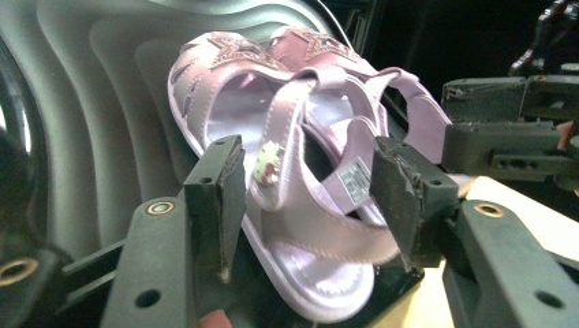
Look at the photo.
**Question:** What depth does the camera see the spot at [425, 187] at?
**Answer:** ~7.7 centimeters

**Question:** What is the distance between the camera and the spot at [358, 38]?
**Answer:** ~149.8 centimeters

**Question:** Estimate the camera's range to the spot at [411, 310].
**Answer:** ~26.3 centimeters

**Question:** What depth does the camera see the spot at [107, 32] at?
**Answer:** ~19.2 centimeters

